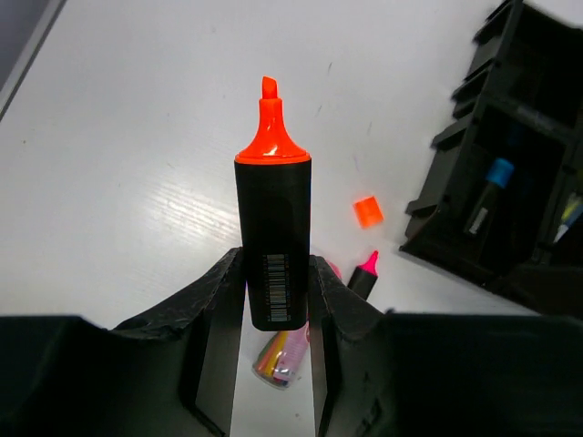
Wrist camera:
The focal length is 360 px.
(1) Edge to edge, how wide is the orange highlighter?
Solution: 2.6 cm.
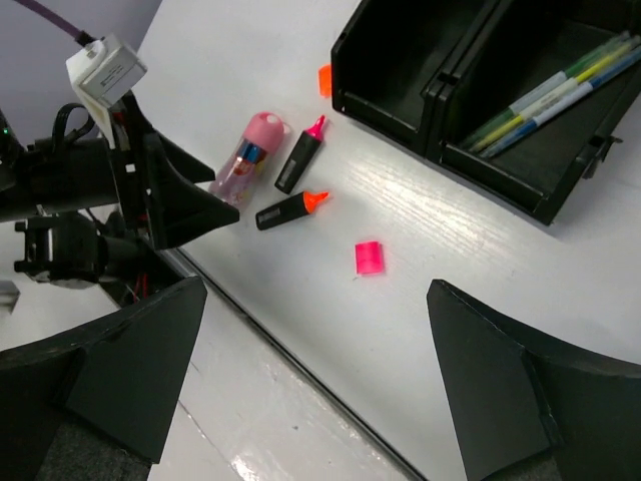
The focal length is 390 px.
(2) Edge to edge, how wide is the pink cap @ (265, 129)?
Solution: 4.1 cm.
